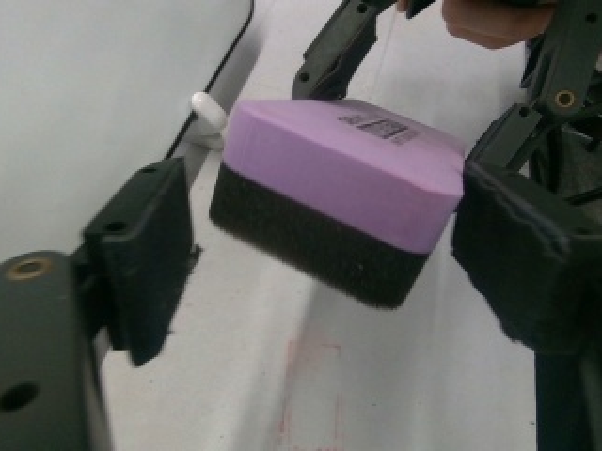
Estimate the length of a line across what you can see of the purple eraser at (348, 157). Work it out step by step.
Actual span: about 4.9 cm
Opposite edges: (238, 107), (455, 206)
Span in pixels = sqrt((455 - 238)^2 + (206 - 107)^2) = 239 px
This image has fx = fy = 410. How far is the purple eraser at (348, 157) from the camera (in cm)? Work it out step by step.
Distance from the camera = focal length * actual span / span in pixels = 410 * 4.9 / 239 = 8.4 cm
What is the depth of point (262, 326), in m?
0.190
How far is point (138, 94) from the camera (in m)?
0.186
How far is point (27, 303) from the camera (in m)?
0.063
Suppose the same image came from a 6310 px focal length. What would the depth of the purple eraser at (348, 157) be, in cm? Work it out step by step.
Distance from the camera = focal length * actual span / span in pixels = 6310 * 4.9 / 239 = 129.4 cm
